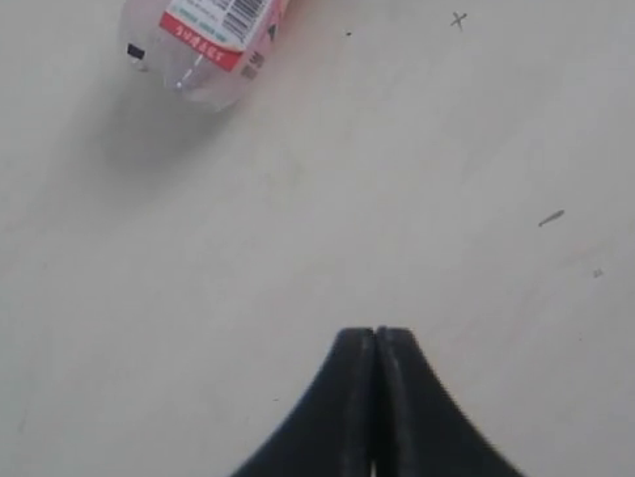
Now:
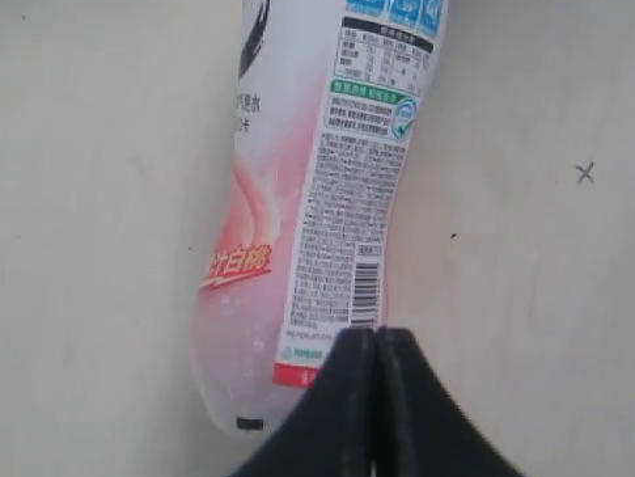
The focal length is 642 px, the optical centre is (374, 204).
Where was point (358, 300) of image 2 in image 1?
[238, 3]
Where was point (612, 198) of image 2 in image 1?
[469, 45]
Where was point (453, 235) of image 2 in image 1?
[348, 33]
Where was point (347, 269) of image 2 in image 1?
out of view
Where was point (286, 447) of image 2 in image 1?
on the gripper
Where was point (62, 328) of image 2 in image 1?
[67, 2]
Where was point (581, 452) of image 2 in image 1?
[371, 223]
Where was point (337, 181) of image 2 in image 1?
out of view
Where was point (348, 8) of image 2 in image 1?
out of view
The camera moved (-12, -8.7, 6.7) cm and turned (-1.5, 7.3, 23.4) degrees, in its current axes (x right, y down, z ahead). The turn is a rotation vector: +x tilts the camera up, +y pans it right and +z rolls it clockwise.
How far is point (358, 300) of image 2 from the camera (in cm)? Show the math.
In image 1: (238, 3)
Lens distortion: small
Without the rotation = (238, 3) rotated by (1.5, -7.3, -23.4) degrees = (73, 67)
Disparity in x = 73 - 358 = -285 px
Pixels from centre = 73 - 374 = -301 px
Depth = (focal length * move right - pixels from centre * move ahead) / disparity = (642 * (-12) - (-301) * 6.7) / (-285) = (-7704 - (-2016.7)) / (-285) = -5687.3 / (-285) = 20.0 cm
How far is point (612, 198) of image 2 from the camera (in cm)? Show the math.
In image 1: (469, 45)
Lens distortion: small
Without the rotation = (469, 45) rotated by (1.5, -7.3, -23.4) degrees = (315, 20)
Disparity in x = 315 - 612 = -297 px
Pixels from centre = 315 - 374 = -59 px
Depth = (focal length * move right - pixels from centre * move ahead) / disparity = (642 * (-12) - (-59) * 6.7) / (-297) = (-7704 - (-395.3)) / (-297) = -7308.7 / (-297) = 24.6 cm
